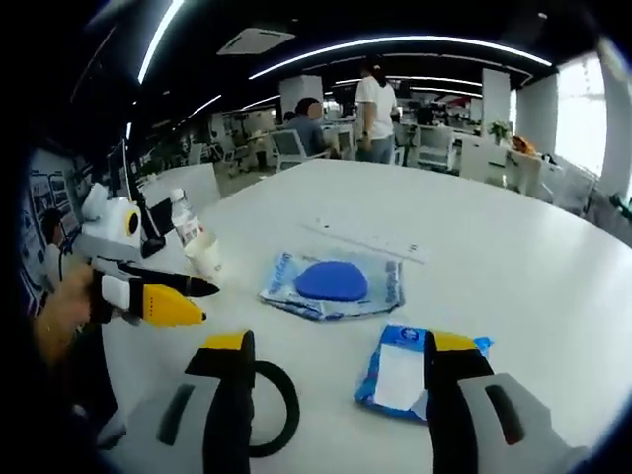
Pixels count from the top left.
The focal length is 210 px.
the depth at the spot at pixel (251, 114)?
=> 182.8 in.
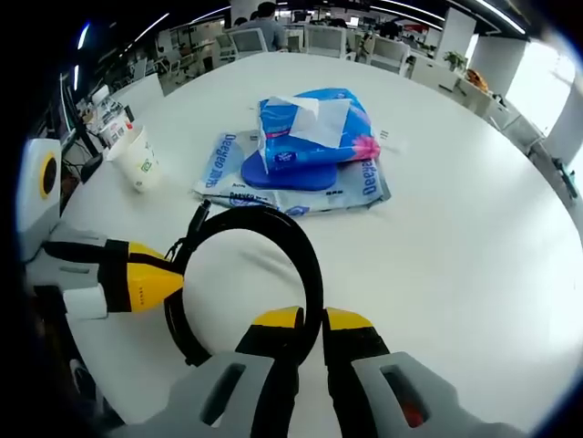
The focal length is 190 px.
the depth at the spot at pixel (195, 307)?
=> 5.8 in.
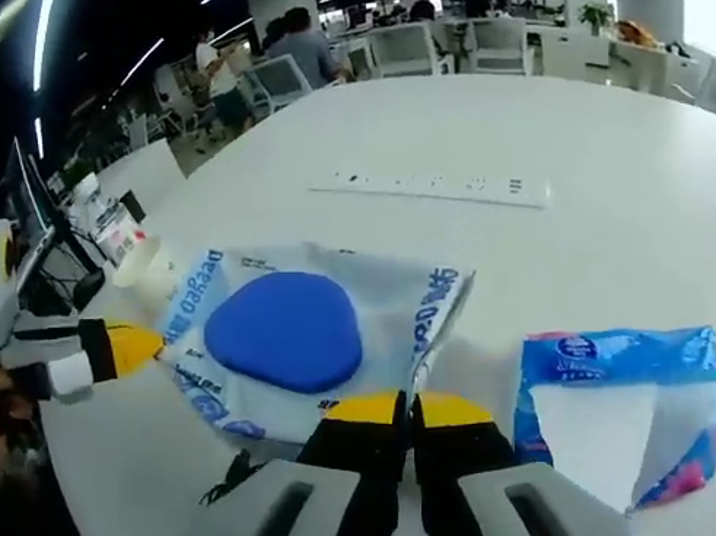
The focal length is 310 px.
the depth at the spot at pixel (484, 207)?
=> 11.1 in.
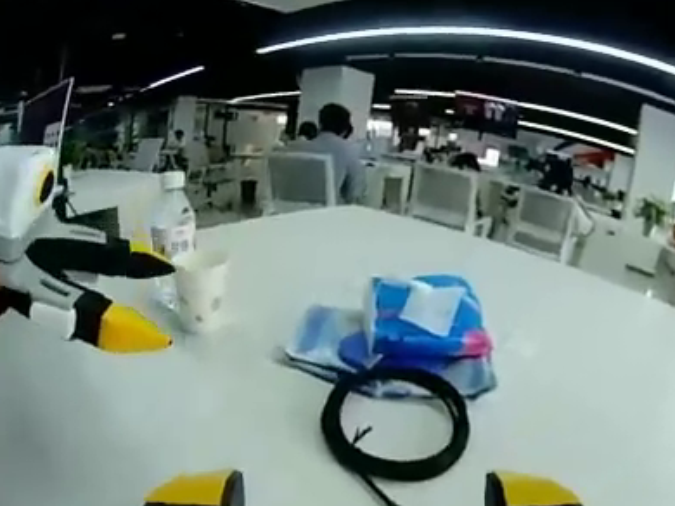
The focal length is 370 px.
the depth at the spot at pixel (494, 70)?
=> 184.5 in.
